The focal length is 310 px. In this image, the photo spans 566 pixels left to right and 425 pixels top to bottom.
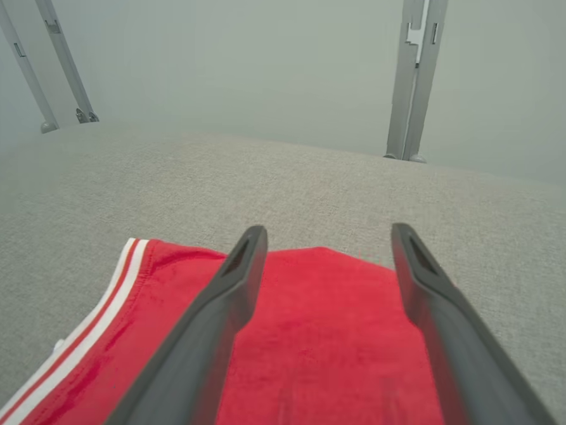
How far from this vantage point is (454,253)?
23.5cm

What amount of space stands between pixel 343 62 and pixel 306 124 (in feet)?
0.526

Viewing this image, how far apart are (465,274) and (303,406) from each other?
14.7 centimetres

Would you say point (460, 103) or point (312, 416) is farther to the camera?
point (460, 103)

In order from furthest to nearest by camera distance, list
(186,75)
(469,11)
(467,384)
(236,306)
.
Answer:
(186,75) > (469,11) > (236,306) > (467,384)

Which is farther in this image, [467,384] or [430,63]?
[430,63]

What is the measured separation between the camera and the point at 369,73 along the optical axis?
590 mm

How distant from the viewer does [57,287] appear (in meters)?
0.253

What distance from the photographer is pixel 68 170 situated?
0.401 metres

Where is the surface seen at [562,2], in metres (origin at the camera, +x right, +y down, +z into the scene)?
(0.414, -0.315, 0.400)

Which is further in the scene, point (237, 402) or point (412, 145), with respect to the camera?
point (412, 145)

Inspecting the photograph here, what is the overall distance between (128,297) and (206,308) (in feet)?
0.519

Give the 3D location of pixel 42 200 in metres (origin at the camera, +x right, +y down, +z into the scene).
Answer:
(-0.256, -0.013, 0.354)

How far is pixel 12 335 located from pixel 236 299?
23.0cm

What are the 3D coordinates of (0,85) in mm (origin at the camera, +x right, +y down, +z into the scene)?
(-676, -303, 782)

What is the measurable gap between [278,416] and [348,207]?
0.185 metres

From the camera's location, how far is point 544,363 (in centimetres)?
16.5

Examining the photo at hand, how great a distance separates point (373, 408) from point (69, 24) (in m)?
1.077

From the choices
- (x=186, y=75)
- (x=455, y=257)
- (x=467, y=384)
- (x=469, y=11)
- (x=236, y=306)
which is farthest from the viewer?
(x=186, y=75)

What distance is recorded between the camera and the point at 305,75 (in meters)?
0.649

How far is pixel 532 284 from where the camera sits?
0.207 m

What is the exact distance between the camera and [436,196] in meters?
0.297

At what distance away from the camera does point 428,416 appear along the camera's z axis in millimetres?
147
